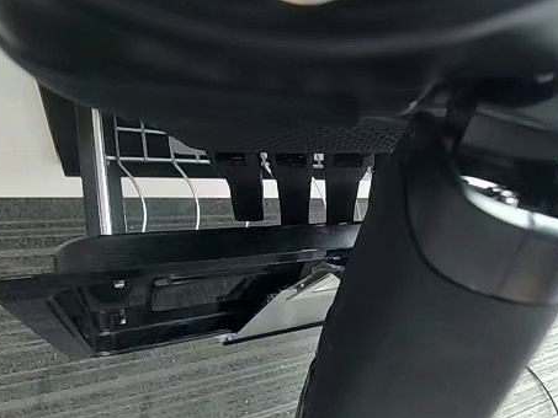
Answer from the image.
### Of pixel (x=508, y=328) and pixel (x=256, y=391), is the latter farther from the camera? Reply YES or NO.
YES.

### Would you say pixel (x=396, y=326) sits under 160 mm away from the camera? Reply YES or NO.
YES.

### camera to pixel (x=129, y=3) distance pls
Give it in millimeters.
52

